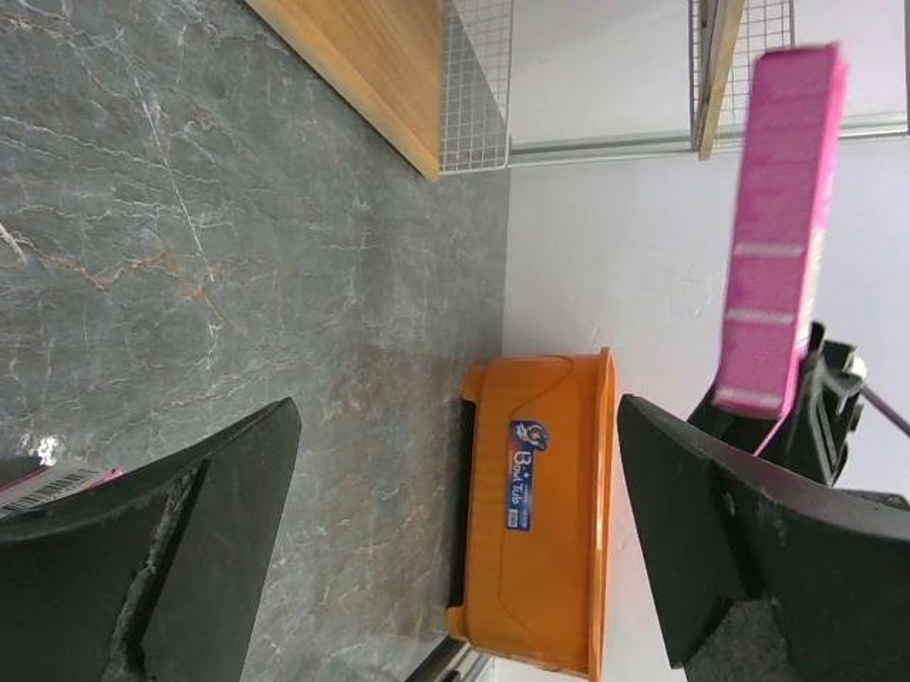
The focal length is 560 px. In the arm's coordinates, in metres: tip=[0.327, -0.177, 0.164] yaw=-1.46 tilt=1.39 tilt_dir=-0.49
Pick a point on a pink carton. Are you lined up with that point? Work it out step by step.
Pink carton: pixel (798, 84)
Going straight down, the gripper lands at: (43, 405)
Offset right in the image ≈ 0.117 m
Offset up in the image ≈ 0.134 m
Image right, in the arm's axes = (cos(yaw), sin(yaw)) = (cos(-1.46), sin(-1.46)) = (0.111, -0.994)
Image up, in the arm's axes = (-sin(yaw), cos(yaw)) = (0.994, 0.111)
Move = offset right × image right + offset up × image up = 0.117 × (0.111, -0.994) + 0.134 × (0.994, 0.111) = (0.146, -0.101) m
New position = tip + move = (0.327, -0.177) + (0.146, -0.101) = (0.473, -0.278) m
Distance to move = √(0.146² + (-0.101)²) = 0.178 m
Lined up (within 0.02 m)? 0.178 ≥ 0.02, so no
